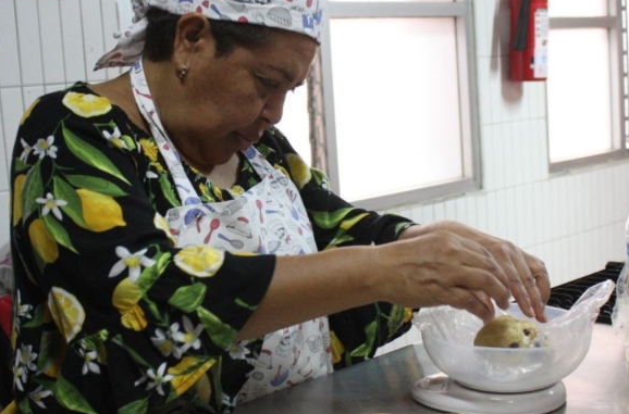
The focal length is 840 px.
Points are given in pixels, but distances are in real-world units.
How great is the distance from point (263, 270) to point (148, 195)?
0.25 m

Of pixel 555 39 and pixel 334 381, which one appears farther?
pixel 555 39

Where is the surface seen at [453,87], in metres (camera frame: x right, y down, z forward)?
(0.61, -0.52, 3.70)

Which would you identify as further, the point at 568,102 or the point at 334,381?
the point at 568,102

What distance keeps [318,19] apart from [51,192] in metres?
0.51

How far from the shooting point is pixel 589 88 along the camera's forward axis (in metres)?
4.38

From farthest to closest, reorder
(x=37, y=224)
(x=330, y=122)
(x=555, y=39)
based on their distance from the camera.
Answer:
1. (x=555, y=39)
2. (x=330, y=122)
3. (x=37, y=224)

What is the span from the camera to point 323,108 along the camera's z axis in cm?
313

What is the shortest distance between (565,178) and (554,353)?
9.85 ft

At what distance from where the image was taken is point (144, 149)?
130 cm

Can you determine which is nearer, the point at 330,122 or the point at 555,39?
the point at 330,122

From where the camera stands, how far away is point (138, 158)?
1276 mm

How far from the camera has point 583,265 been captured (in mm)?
4255

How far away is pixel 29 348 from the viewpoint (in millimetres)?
1236

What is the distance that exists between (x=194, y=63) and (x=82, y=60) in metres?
1.25

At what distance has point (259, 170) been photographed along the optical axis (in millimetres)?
1561

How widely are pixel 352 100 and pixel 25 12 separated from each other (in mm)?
1402

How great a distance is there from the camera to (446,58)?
12.1ft

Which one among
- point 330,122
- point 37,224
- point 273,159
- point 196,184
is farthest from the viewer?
point 330,122

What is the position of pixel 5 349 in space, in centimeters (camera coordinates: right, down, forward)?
(-80, 37, 218)

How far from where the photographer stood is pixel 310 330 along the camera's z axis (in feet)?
4.78

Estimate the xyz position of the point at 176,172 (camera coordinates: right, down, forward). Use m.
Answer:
(-0.22, -0.05, 1.32)

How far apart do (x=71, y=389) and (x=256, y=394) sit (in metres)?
0.33
